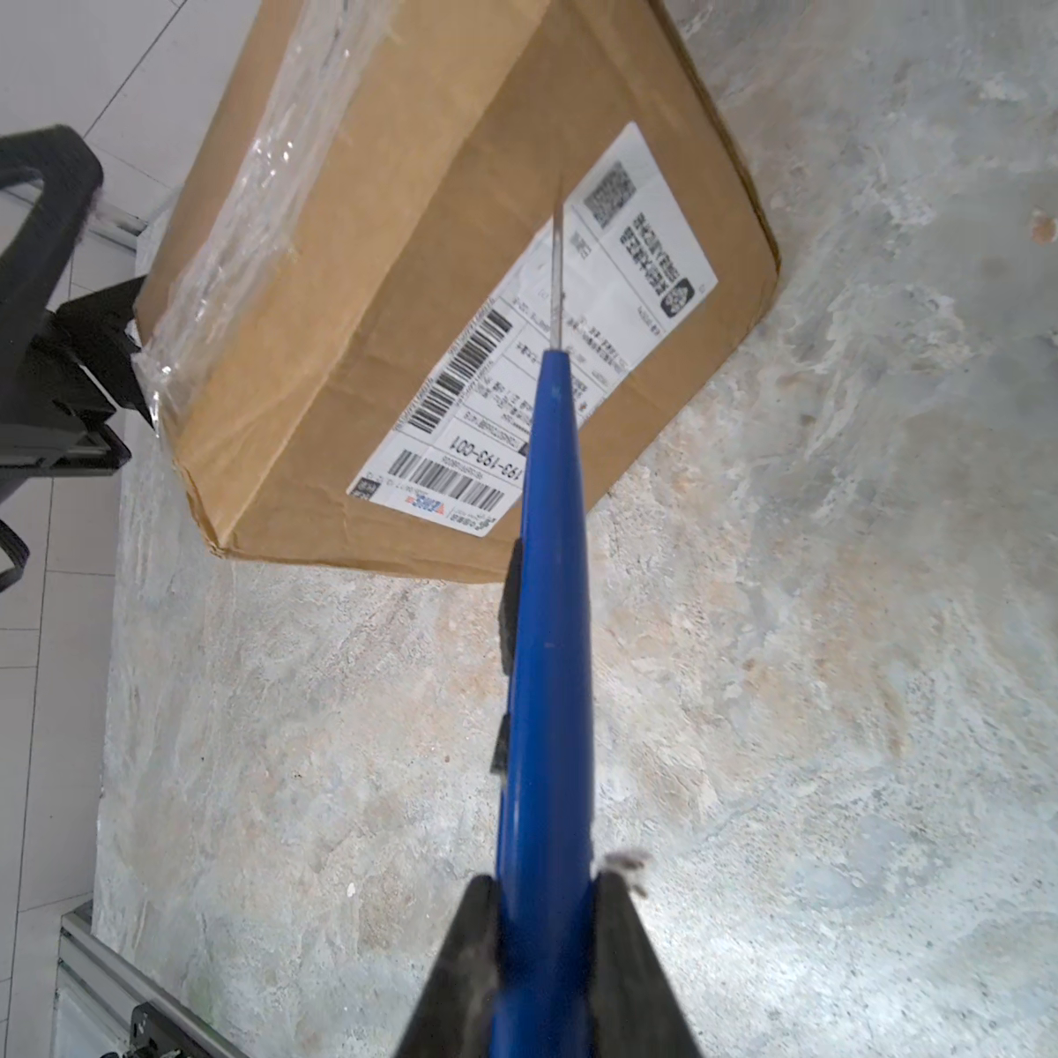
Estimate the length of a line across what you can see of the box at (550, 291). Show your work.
Actual span ~ 24.8 cm
Endpoints: (144, 291), (776, 291)
Span in the image = 776 - 144 = 632 px
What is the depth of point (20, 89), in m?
0.542
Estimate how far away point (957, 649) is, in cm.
20.0
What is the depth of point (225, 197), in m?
0.195
